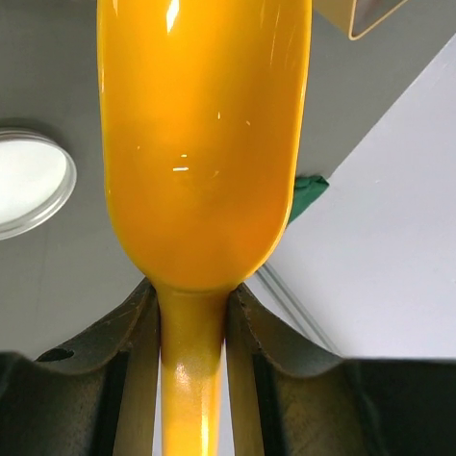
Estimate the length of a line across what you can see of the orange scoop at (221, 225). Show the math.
True size ≈ 5.7 cm
Opposite edges: (113, 225), (285, 225)
Size in pixels = 285 - 113 = 172 px
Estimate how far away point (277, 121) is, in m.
0.113
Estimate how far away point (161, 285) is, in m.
0.124
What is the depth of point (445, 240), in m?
0.570
